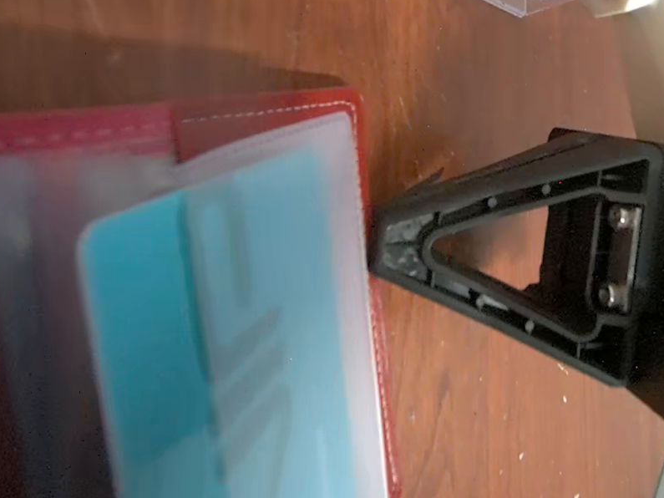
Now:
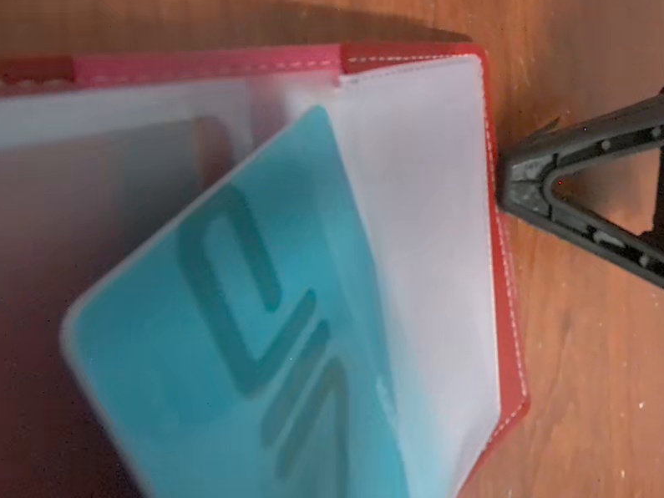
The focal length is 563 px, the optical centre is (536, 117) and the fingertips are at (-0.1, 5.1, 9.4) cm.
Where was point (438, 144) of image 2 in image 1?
[292, 210]
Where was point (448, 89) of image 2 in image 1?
[313, 150]
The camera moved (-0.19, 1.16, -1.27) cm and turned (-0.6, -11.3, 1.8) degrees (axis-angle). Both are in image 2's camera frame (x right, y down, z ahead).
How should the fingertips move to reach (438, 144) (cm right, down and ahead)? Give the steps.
Match in image 1: (292, 210)
Lens distortion: small
Corrected for the turn = (292, 210) rotated by (0.6, 11.3, -1.8) degrees = (418, 204)
Parallax in y = 204 - 144 = 60 px
Pixels from centre = 204 - 117 = 87 px
Depth = (focal length * move down - pixels from centre * move ahead) / parallax = (563 * 1.16 - 87 * (-1.27)) / 60 = (653.08 - (-110.49)) / 60 = 763.57 / 60 = 12.7 cm
Right of the camera = (x - centre x) * depth / focal length = (438 - 536) * 12.7 / 563 = -2.2 cm
Down from the camera = (y - centre y) * depth / focal length = (144 - 117) * 12.7 / 563 = 0.6 cm
From the fingertips = (right, down, depth) - fingertips = (-2.2, 0.6, 12.7) - (-0.1, 5.1, 9.4) = (-2.1, -4.5, 3.3) cm
Between the fingers? no
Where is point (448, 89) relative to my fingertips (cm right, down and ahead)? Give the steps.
Match in image 1: (313, 150)
Lens distortion: small, but non-square pixels can throw off triangulation
Depth ~ 14.2 cm
Right of the camera = (x - centre x) * depth / focal length = (448 - 536) * 14.2 / 563 = -2.2 cm
Down from the camera = (y - centre y) * depth / focal length = (89 - 117) * 14.2 / 563 = -0.7 cm
From the fingertips = (right, down, depth) - fingertips = (-2.2, -0.7, 14.2) - (-0.1, 5.1, 9.4) = (-2.1, -5.8, 4.8) cm
Between the fingers? no
